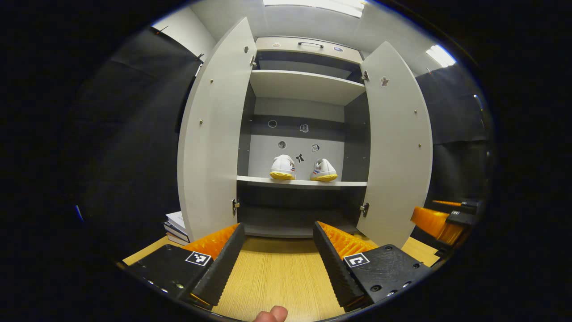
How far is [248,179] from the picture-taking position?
41.7cm

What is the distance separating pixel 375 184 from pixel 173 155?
103.8cm

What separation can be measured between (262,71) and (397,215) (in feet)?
2.264

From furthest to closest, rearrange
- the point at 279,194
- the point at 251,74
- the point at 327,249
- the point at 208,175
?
the point at 279,194 > the point at 251,74 > the point at 208,175 > the point at 327,249

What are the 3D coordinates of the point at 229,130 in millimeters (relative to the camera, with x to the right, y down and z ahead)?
(-147, -95, 346)

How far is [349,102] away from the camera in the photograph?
1.928ft

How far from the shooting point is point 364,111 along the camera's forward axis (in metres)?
0.484

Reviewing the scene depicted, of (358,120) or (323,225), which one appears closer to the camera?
(323,225)

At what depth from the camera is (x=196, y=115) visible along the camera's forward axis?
0.613ft

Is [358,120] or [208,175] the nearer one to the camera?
[208,175]

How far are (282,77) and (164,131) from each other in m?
0.737

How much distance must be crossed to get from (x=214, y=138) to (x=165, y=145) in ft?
2.185

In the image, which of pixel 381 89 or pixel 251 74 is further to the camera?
pixel 251 74

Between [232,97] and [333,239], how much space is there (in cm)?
39.1

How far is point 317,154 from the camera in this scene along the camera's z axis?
2.337 ft

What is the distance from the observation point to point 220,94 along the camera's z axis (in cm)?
25.4

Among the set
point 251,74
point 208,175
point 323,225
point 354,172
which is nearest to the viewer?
point 323,225

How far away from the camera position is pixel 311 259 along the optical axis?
430 millimetres

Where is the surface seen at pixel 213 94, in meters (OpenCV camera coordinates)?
(-0.140, -0.152, 0.225)

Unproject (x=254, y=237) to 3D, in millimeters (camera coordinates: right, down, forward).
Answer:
(-146, 398, 578)

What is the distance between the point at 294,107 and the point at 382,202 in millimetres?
623

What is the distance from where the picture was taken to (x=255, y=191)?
706mm

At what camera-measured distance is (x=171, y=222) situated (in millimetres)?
379
